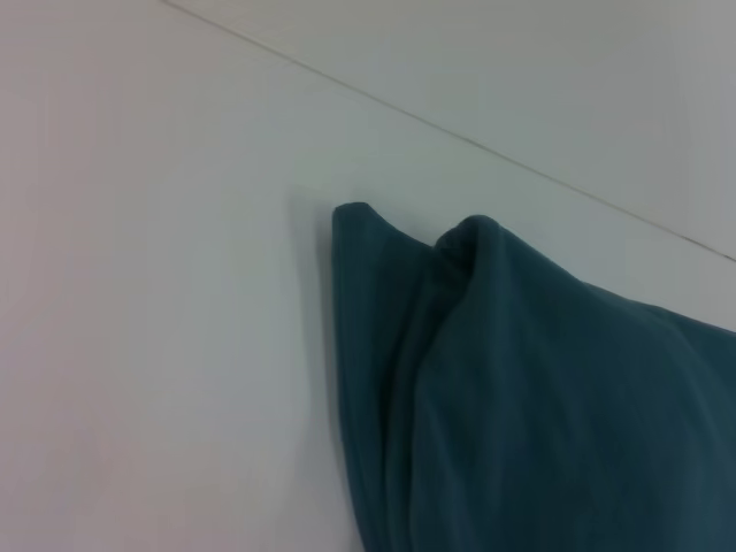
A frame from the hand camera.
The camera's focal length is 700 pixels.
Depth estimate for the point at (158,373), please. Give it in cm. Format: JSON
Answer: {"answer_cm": 19.1}
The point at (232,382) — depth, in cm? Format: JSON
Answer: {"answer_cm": 20.1}
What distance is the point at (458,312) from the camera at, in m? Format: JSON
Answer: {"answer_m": 0.240}
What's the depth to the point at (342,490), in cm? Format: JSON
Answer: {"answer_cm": 20.0}
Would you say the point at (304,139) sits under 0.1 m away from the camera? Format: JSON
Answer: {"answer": false}
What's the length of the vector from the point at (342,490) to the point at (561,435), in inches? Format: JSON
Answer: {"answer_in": 3.2}
